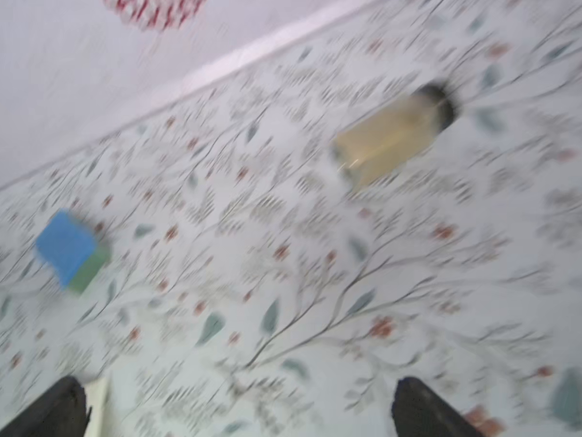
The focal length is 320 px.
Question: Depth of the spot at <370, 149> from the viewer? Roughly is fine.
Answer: 29 cm

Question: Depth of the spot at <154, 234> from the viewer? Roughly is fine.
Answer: 37 cm

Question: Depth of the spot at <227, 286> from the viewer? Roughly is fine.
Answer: 31 cm

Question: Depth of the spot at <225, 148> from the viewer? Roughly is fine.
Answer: 40 cm

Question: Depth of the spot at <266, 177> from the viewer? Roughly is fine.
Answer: 36 cm

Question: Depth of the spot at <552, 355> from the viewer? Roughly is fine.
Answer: 23 cm

